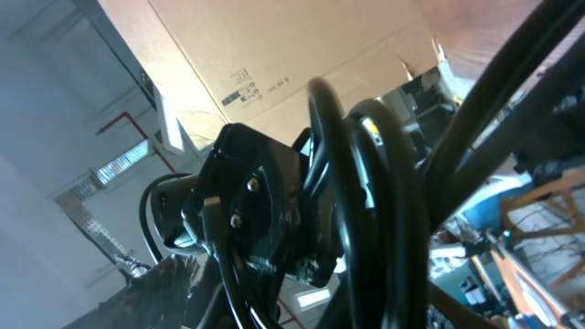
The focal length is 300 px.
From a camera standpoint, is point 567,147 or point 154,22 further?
point 154,22

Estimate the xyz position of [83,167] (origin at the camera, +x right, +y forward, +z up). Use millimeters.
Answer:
(-2630, 3749, -59)

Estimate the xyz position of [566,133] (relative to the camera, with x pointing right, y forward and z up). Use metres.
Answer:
(0.360, 0.384, 0.038)

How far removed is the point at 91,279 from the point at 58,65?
109.70 inches

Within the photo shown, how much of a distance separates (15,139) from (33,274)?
149.3 centimetres

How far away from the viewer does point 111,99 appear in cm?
417.9

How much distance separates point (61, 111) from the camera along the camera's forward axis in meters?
3.755

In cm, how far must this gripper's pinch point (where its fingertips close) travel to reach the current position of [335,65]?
91.5

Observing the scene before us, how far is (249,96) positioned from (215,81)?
0.123 m

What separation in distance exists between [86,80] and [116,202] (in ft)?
5.761

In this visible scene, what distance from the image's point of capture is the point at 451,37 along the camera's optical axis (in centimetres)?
75.9

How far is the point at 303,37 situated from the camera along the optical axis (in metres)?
0.912

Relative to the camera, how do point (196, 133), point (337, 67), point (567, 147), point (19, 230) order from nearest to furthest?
point (567, 147)
point (337, 67)
point (196, 133)
point (19, 230)

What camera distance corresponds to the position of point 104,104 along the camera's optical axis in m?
4.143

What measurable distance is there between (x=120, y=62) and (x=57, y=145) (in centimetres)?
136.5

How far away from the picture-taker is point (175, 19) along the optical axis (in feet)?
3.070

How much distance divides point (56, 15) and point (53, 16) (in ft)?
0.113

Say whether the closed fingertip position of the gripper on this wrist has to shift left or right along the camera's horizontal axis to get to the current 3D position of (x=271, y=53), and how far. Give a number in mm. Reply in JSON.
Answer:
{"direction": "left", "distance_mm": 57}

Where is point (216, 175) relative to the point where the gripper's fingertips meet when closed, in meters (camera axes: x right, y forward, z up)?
(-0.042, 0.075, 0.027)

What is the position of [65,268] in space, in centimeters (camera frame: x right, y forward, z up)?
(-247.6, 323.7, -115.9)

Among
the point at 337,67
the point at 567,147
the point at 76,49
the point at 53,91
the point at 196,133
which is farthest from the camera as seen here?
the point at 76,49

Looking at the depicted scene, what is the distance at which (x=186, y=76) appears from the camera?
3.275 ft

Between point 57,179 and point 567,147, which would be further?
point 57,179

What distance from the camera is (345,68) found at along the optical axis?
3.061ft

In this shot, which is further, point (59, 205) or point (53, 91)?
point (53, 91)

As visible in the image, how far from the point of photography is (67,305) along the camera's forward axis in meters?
3.127

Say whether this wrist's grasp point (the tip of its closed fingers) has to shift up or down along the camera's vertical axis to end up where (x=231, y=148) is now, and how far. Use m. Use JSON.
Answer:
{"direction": "up", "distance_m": 0.043}
